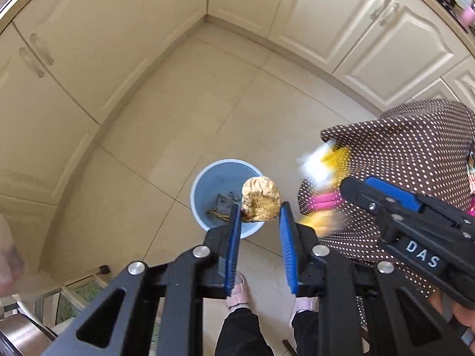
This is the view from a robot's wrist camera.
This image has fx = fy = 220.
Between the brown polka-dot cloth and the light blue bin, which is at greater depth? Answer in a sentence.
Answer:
Between the brown polka-dot cloth and the light blue bin, the more distant from the lens is the light blue bin.
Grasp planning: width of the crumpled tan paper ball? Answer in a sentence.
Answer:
A gripper closing on the crumpled tan paper ball needs an opening of about 0.022 metres.
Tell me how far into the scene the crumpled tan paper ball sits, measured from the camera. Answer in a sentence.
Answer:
The camera's distance to the crumpled tan paper ball comes out to 0.112 metres.
